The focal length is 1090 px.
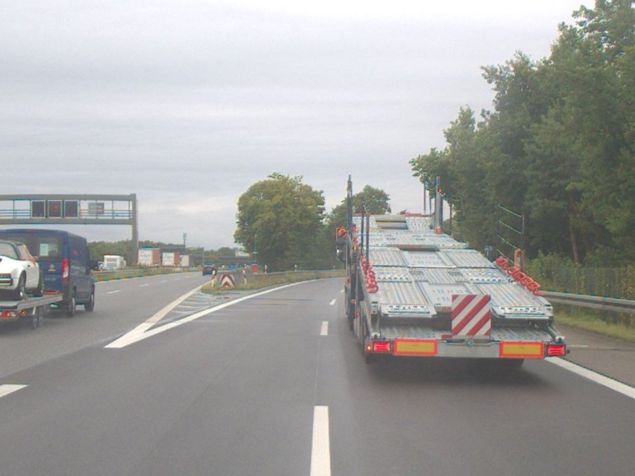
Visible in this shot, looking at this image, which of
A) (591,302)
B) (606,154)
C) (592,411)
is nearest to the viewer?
(592,411)

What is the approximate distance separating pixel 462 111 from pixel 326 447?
2780 inches

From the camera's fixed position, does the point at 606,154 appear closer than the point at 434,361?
No

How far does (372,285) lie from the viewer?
1600cm

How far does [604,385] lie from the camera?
14604 mm

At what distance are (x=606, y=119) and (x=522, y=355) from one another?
24715 millimetres

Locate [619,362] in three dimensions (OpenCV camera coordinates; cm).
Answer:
(502, 198, 1829)

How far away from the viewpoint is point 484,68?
5844 centimetres

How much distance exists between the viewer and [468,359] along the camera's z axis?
1350 cm

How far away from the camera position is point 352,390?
44.0 ft

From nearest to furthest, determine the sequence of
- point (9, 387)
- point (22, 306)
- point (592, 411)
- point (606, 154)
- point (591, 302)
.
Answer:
point (592, 411) → point (9, 387) → point (22, 306) → point (591, 302) → point (606, 154)

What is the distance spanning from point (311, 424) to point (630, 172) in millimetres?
27405

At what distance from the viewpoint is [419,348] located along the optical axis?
13.5 meters

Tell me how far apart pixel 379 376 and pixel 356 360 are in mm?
1234

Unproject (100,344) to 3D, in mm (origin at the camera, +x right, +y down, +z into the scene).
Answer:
(-4097, 1913, 20457)

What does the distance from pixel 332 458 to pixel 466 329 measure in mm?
4945

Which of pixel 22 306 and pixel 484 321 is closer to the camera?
pixel 484 321

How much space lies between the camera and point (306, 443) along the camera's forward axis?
954 cm

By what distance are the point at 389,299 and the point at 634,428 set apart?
3.70 meters

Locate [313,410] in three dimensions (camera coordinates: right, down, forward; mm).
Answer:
(-48, 1771, 11665)

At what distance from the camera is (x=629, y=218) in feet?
117

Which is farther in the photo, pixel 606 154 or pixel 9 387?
pixel 606 154

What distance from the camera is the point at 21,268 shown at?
2359 centimetres
